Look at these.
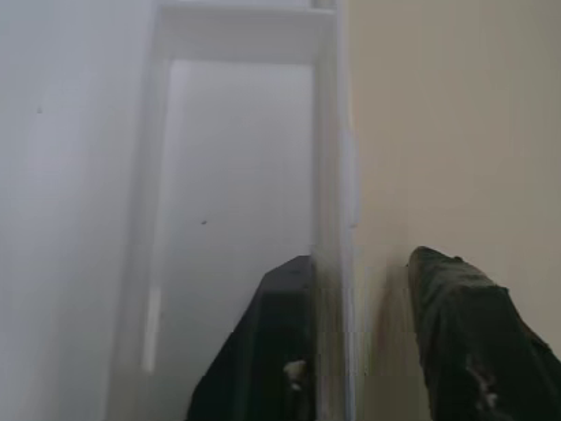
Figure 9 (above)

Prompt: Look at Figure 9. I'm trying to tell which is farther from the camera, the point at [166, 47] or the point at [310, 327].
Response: the point at [166, 47]

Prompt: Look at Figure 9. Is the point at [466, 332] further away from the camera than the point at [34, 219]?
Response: nope

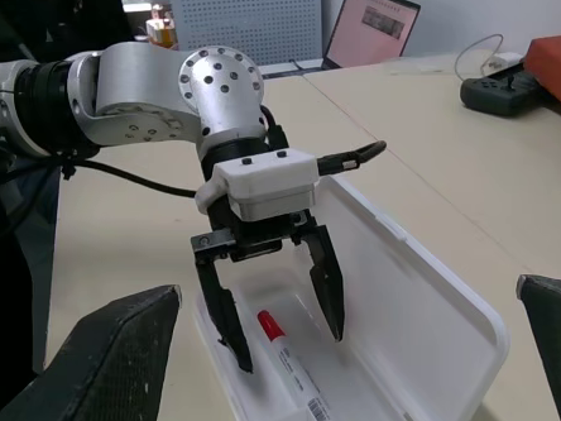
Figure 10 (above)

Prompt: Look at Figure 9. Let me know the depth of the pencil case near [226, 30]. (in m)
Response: 0.123 m

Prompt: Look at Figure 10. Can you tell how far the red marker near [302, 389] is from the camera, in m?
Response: 0.304 m

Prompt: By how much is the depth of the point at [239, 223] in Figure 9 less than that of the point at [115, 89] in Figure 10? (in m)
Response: 0.198 m

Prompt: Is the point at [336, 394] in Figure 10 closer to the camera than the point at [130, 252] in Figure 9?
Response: nope

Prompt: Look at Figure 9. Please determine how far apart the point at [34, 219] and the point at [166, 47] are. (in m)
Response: 0.047 m

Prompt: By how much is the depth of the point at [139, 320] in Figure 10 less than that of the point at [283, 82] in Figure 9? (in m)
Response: 0.039 m

